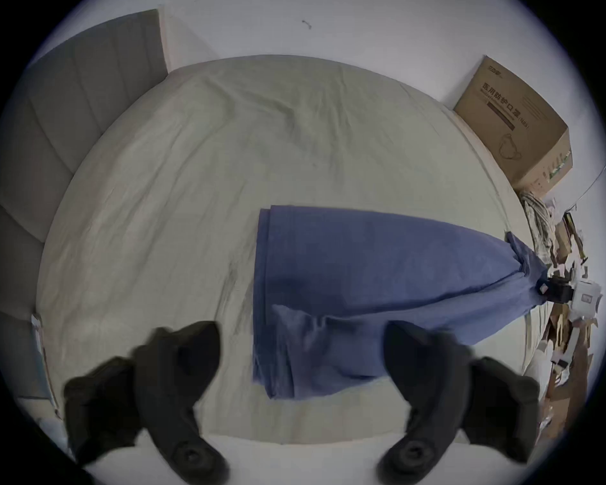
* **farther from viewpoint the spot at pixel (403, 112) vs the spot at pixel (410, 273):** the spot at pixel (403, 112)
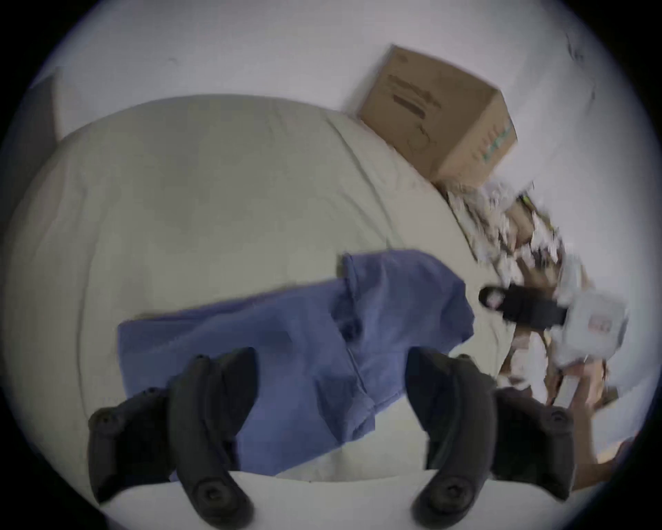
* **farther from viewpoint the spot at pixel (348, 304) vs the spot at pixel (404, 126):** the spot at pixel (404, 126)
